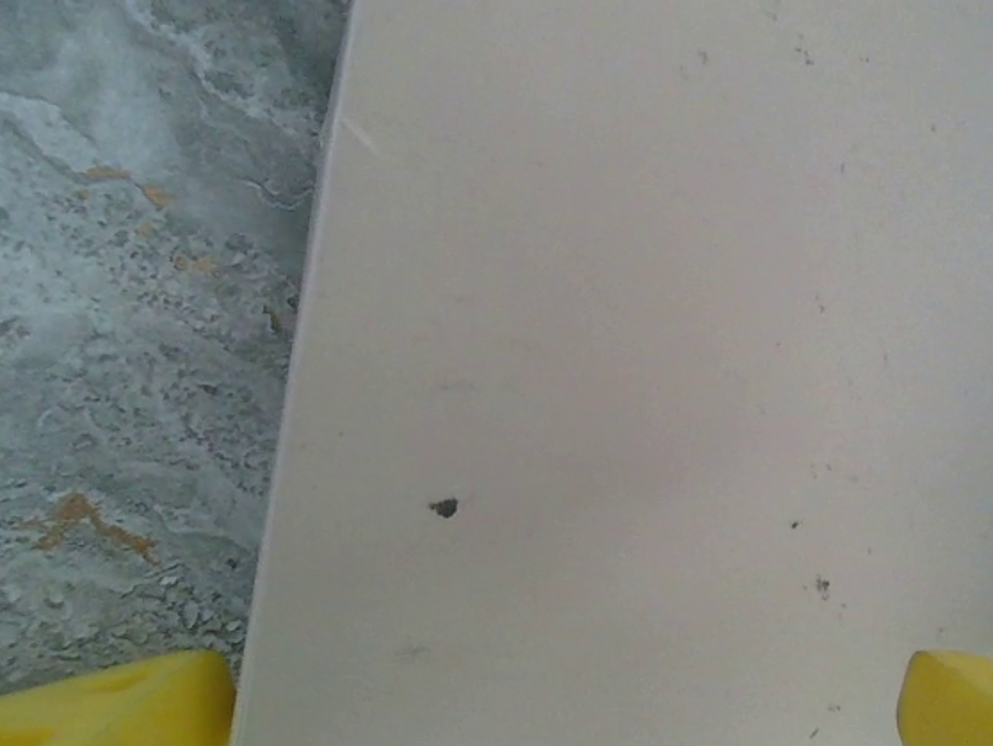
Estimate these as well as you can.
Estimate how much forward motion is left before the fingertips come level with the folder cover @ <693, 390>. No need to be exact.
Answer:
Roughly 6 centimeters.
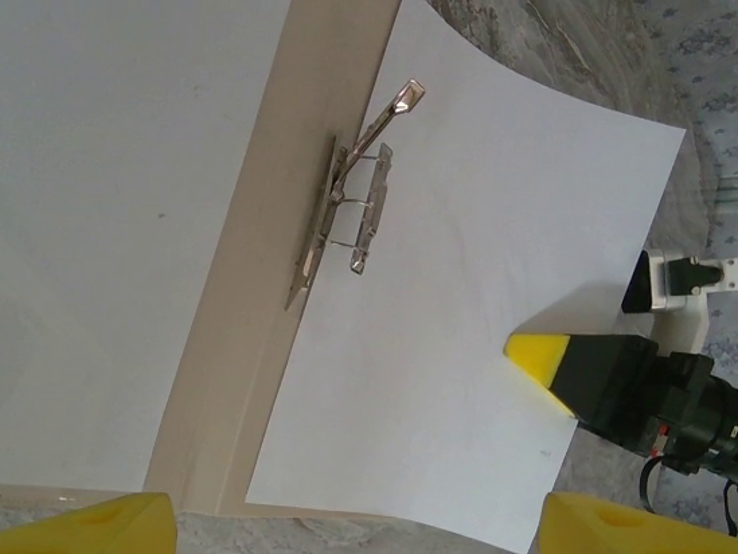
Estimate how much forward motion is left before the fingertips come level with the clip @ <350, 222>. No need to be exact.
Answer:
Roughly 22 centimeters.
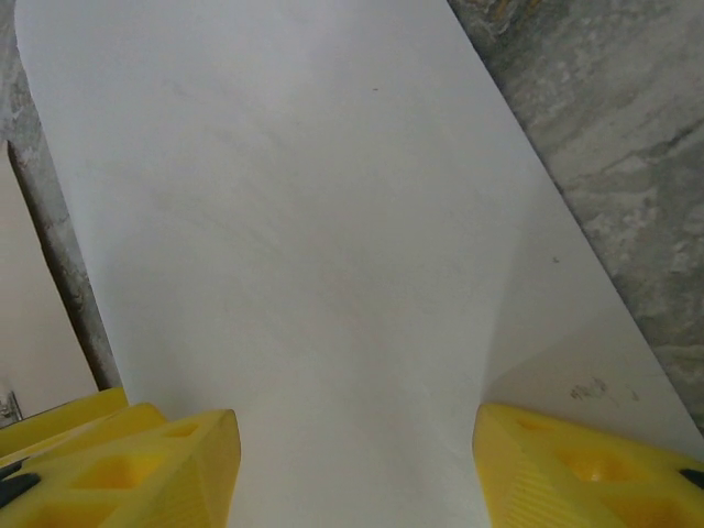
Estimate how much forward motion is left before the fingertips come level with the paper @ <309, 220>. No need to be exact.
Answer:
Roughly 4 centimeters.
